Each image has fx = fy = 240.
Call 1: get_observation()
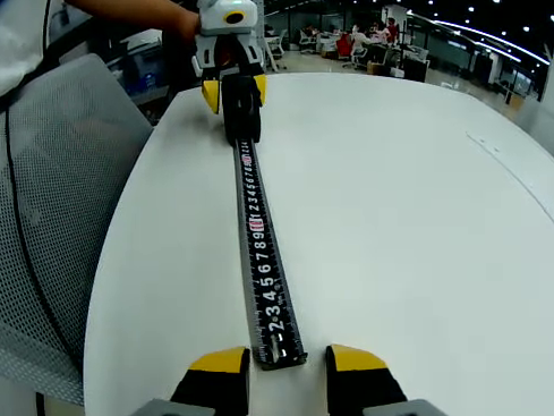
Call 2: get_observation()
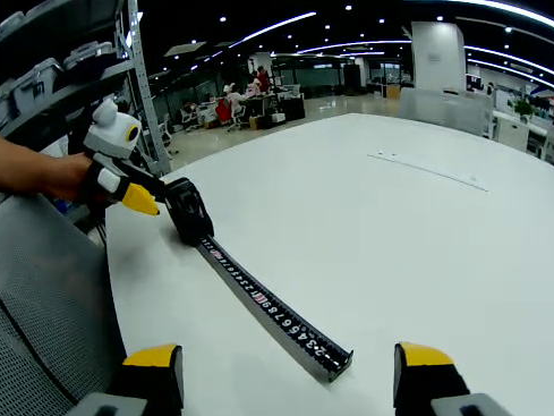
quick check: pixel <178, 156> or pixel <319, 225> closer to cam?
Pixel <319, 225>

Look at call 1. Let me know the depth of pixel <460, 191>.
Roughly 22.0 centimetres

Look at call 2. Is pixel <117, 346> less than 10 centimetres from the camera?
Nope

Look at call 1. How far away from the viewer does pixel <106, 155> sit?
Roughly 25.7 centimetres

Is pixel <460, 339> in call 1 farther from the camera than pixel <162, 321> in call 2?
Nope

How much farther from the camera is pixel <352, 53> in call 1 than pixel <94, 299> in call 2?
380.7 centimetres

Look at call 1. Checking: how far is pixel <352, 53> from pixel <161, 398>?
Roughly 541.2 centimetres

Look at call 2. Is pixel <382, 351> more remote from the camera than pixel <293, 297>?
Nope

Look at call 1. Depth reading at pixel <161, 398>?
Roughly 9.5 centimetres

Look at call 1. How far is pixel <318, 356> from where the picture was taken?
Roughly 11.5 centimetres

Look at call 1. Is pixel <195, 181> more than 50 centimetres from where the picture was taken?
Nope

